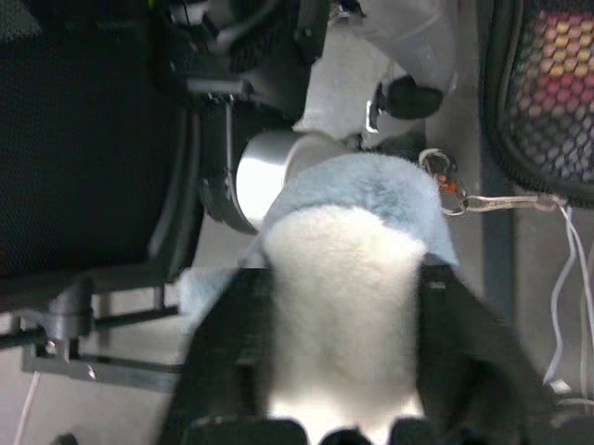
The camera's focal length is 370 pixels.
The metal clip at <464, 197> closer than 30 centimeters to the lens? no
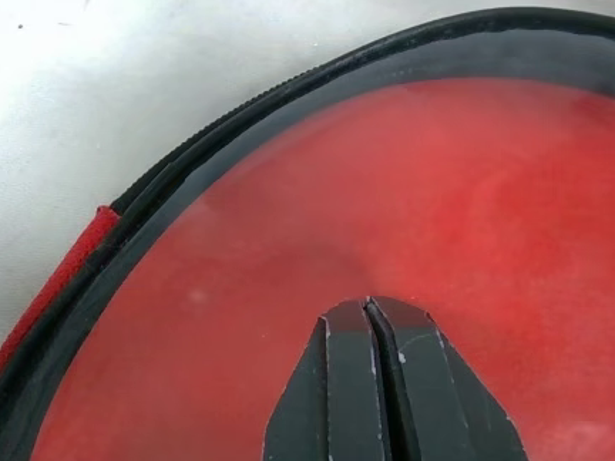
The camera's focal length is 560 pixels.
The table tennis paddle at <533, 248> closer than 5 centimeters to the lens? no
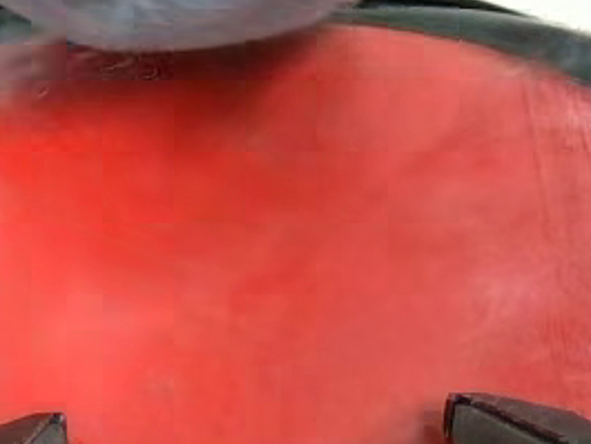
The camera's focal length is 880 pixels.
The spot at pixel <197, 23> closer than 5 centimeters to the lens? no
